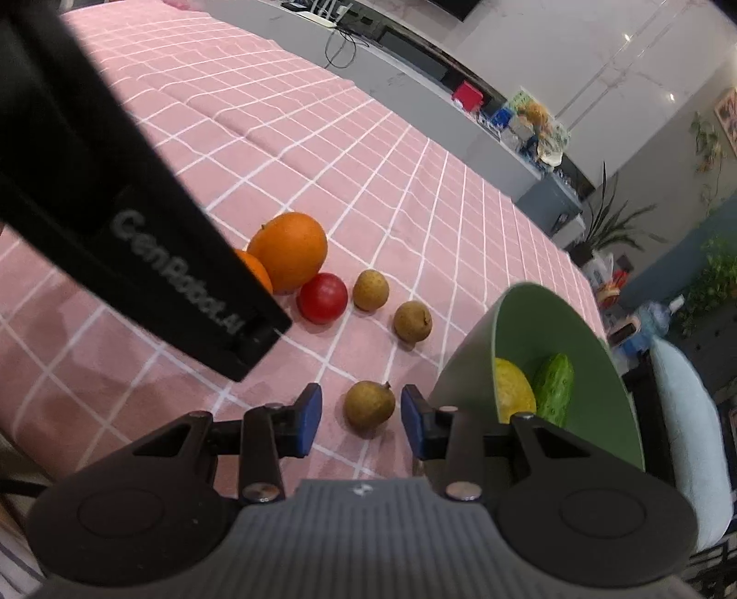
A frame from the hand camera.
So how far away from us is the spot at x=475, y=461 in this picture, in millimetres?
approximately 69mm
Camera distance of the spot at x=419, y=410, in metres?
approximately 0.113m
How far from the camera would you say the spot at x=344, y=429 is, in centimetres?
approximately 17.2cm
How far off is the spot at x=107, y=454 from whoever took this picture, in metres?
approximately 0.104m
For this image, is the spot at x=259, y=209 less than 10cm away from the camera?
no
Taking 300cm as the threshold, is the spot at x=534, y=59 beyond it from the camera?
no
